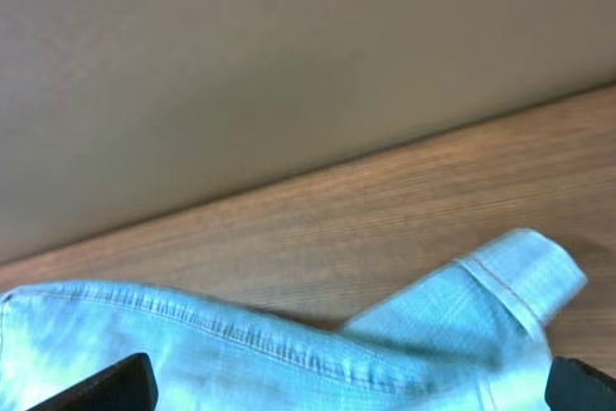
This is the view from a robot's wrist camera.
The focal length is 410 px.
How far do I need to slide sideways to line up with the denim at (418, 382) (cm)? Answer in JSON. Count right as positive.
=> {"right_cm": 2.7}
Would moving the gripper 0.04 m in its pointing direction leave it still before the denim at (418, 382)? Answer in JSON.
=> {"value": true}
